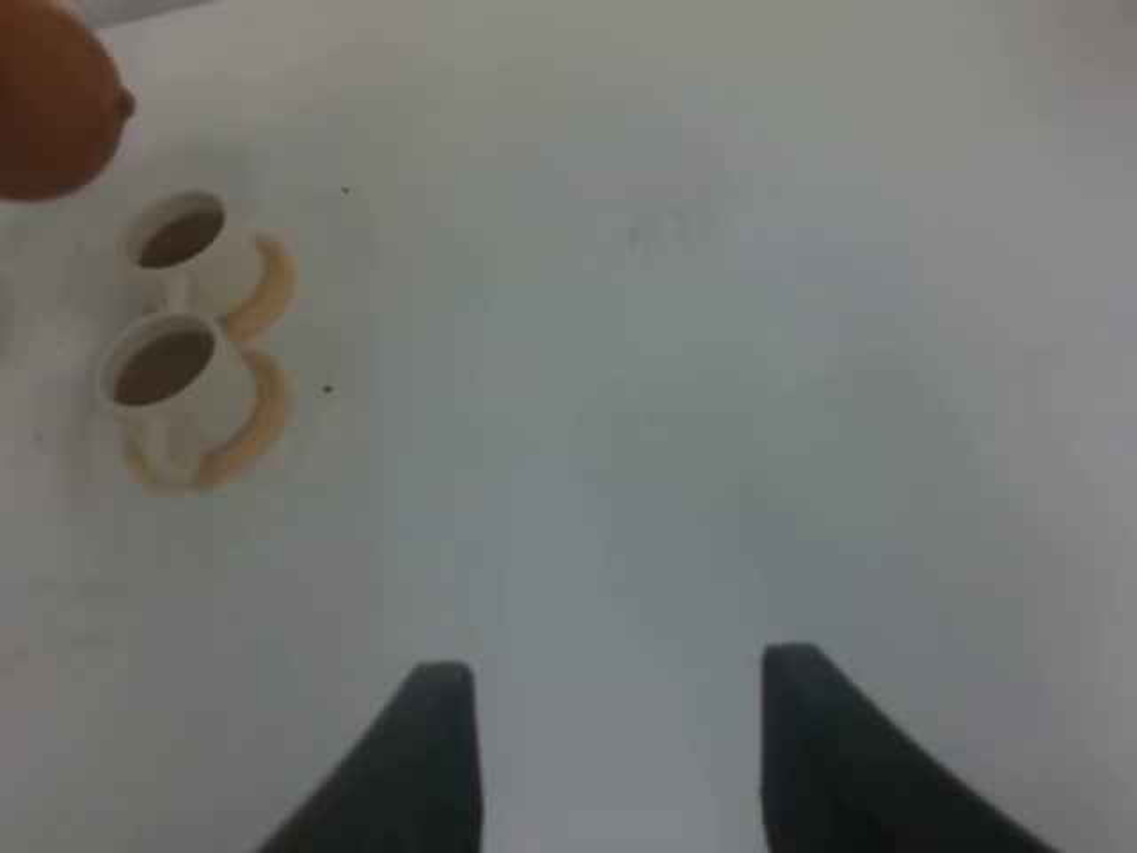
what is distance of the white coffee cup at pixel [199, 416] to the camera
about 45.7 cm
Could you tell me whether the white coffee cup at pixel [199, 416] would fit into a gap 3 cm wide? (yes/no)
no
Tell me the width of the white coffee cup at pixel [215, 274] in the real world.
about 5.5 cm
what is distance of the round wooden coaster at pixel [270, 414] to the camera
about 49.0 cm
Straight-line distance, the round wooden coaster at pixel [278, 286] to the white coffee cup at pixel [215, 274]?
about 4.3 cm
